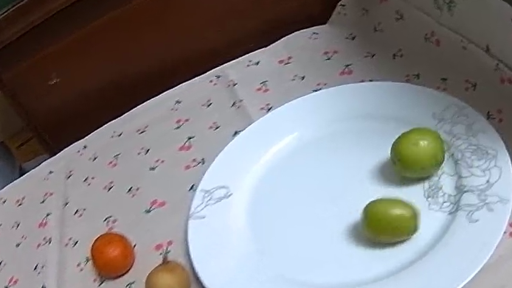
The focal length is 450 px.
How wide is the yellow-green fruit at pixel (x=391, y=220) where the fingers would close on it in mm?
32 mm or so.
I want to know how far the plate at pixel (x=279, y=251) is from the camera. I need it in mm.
Roughly 271 mm from the viewpoint.
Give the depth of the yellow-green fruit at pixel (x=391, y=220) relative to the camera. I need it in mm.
The depth is 239 mm.
